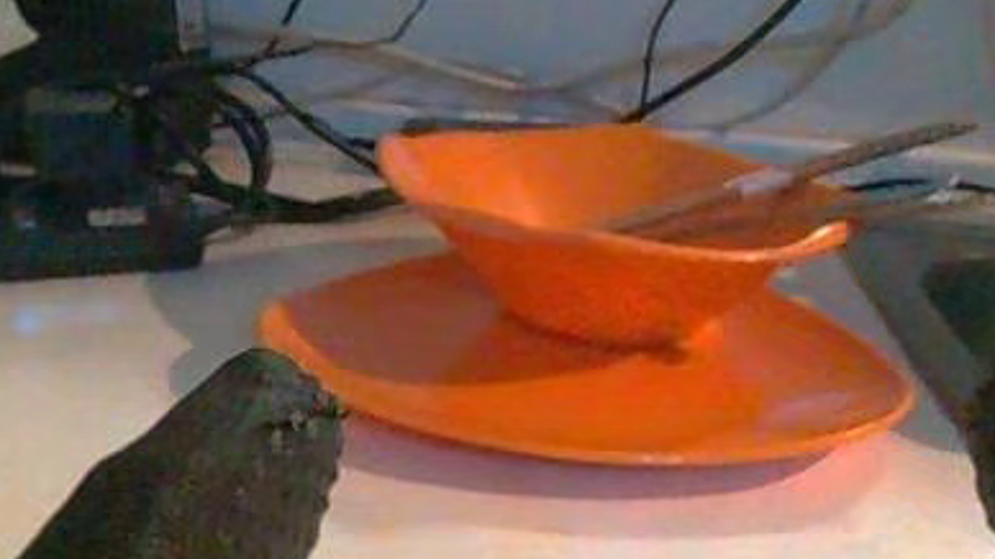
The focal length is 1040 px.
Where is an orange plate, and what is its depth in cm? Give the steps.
Pixel: (619, 406)
Opposite edges: (260, 327), (909, 405)
Size in the image = √((909 − 260)² + (405 − 327)²) = 654 px
True size ≈ 23.1 cm
Distance = focal length × true size / size in the image = 1040 × 23.1 / 654 = 36.7 cm
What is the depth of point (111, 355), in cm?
40.1
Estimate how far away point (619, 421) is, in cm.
36.3
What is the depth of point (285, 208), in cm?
56.6
